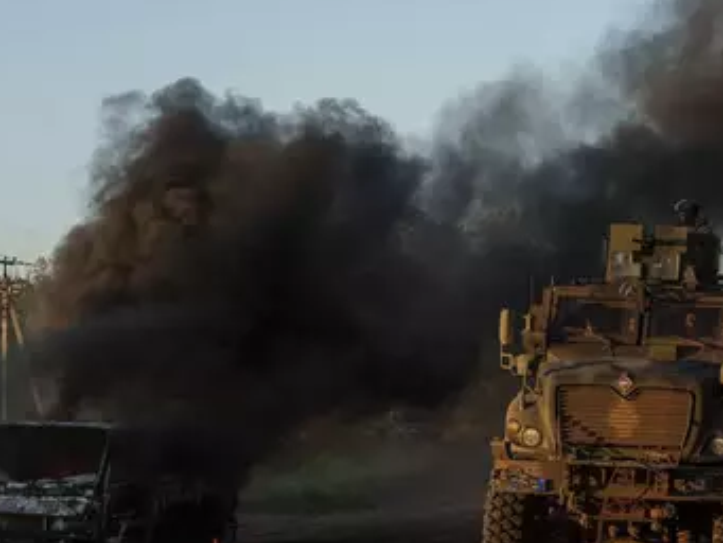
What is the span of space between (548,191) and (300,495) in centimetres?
1376

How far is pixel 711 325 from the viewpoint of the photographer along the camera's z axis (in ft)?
51.0

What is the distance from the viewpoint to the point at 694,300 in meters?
15.7

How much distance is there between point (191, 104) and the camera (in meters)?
25.5

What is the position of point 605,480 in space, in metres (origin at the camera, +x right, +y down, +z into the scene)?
(2.25, 1.93, 14.48)

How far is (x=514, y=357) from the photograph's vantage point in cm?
1583

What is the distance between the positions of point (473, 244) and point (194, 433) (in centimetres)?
671

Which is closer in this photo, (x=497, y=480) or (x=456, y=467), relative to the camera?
(x=497, y=480)

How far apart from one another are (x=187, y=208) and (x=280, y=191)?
1.51 metres

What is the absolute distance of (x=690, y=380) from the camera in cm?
1443

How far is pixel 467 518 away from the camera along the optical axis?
2864cm

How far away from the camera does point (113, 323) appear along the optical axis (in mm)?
23143

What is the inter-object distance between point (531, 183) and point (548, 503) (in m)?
11.6

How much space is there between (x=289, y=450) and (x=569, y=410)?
11130 millimetres

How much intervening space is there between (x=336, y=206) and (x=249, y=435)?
442cm

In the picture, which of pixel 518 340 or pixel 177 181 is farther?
pixel 177 181

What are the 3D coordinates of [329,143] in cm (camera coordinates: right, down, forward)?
(-52, -210, 2585)

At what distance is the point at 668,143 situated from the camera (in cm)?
2426

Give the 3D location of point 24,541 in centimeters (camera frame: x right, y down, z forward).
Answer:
(-383, 308, 1841)

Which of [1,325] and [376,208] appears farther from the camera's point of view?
[1,325]

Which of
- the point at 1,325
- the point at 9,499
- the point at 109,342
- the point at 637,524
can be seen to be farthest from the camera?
the point at 1,325

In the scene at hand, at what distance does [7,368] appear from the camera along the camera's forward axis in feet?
91.5

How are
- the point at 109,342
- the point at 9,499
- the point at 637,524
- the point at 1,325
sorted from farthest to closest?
the point at 1,325 → the point at 109,342 → the point at 9,499 → the point at 637,524
